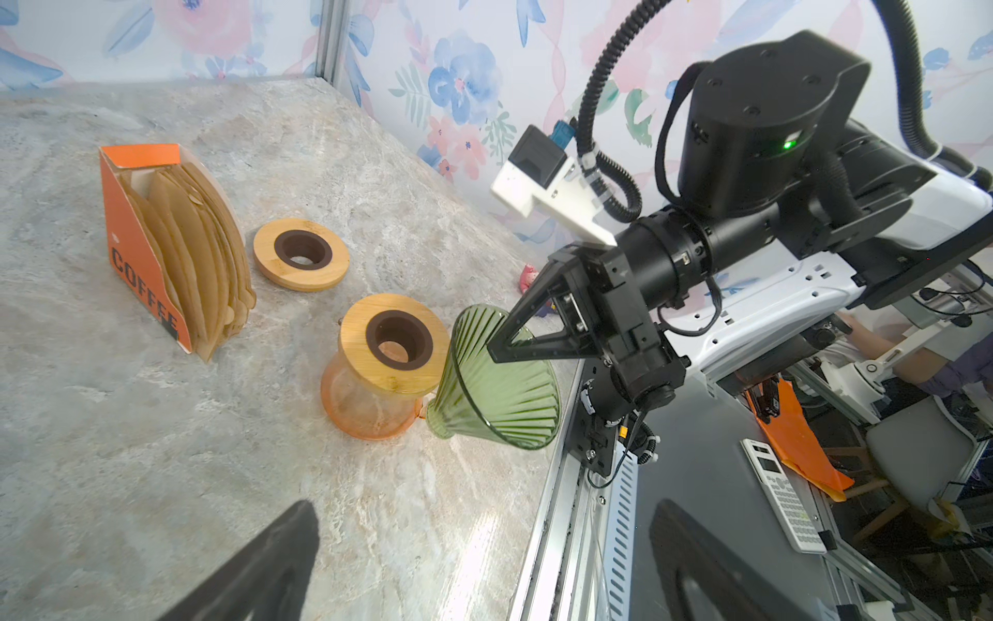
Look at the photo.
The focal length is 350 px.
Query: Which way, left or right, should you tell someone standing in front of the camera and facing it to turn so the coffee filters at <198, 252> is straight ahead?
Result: right
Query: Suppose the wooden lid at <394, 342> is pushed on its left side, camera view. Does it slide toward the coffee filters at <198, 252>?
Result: no
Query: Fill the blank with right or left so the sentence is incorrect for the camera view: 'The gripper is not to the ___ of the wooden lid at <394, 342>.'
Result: right
